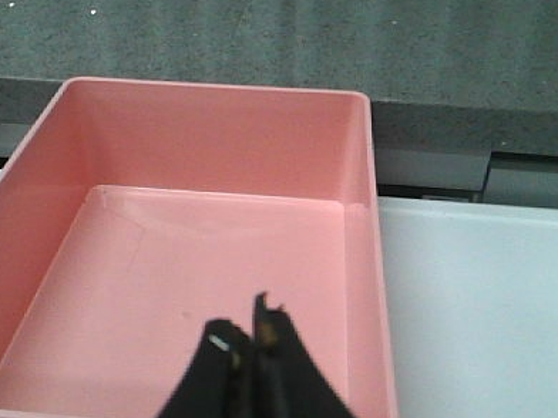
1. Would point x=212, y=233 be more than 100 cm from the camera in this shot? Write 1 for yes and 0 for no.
0
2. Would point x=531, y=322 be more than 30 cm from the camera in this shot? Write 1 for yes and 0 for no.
1
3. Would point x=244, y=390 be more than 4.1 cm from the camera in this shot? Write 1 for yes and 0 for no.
1
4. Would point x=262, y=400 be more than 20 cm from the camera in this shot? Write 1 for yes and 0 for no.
0
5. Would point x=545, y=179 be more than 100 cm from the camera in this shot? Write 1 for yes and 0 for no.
0
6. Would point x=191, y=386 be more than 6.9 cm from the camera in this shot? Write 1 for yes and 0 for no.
1
